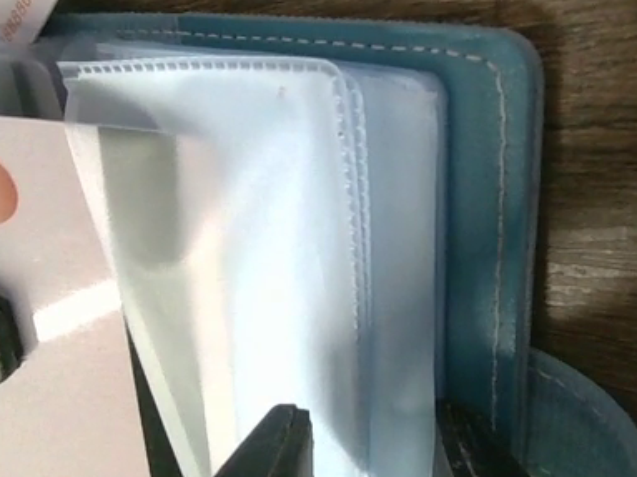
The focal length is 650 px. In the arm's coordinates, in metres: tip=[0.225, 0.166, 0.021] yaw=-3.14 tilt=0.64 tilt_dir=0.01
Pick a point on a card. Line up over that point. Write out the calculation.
Card: at (0, 221)
Going straight down, the gripper lands at: (371, 443)
Gap right in the picture ≈ -0.061 m
Gap up in the picture ≈ 0.025 m
Picture right, in the arm's axes = (cos(yaw), sin(yaw)) = (cos(-3.14), sin(-3.14)) = (-1.000, -0.002)
Picture up, in the arm's axes = (-sin(yaw), cos(yaw)) = (0.002, -1.000)
Move = gap right × picture right + gap up × picture up = -0.061 × (-1.000, -0.002) + 0.025 × (0.002, -1.000) = (0.061, -0.025) m
Target = tip + move = (0.225, 0.166) + (0.061, -0.025) = (0.286, 0.141) m
Distance to move = √(0.061² + (-0.025)²) = 0.066 m
Lined up before the move (within 0.02 m)? 0.066 ≥ 0.02, so no
